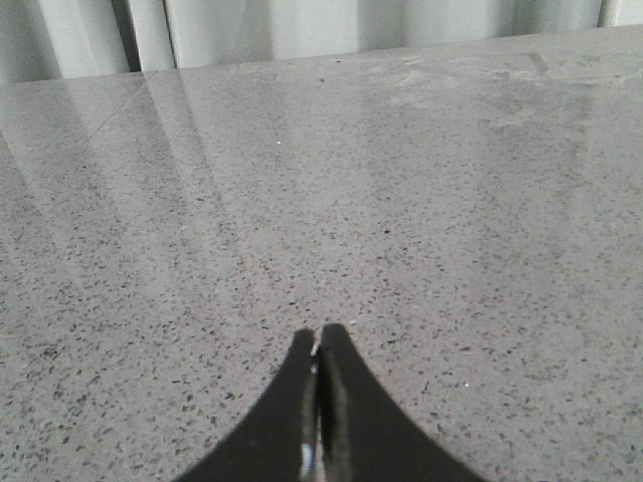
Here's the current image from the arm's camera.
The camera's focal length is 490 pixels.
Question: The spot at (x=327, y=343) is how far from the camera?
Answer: 10.2 cm

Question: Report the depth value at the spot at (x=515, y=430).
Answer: 16.4 cm

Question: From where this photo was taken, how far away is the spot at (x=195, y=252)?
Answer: 27.0 cm

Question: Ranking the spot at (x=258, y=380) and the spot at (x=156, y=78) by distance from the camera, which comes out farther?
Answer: the spot at (x=156, y=78)

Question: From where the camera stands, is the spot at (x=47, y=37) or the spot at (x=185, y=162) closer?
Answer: the spot at (x=185, y=162)

